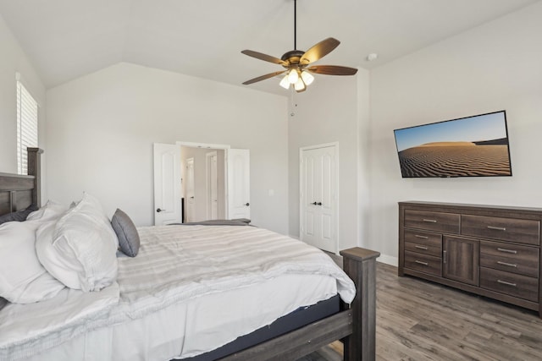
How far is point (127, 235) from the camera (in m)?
1.903
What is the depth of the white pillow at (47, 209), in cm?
176.5
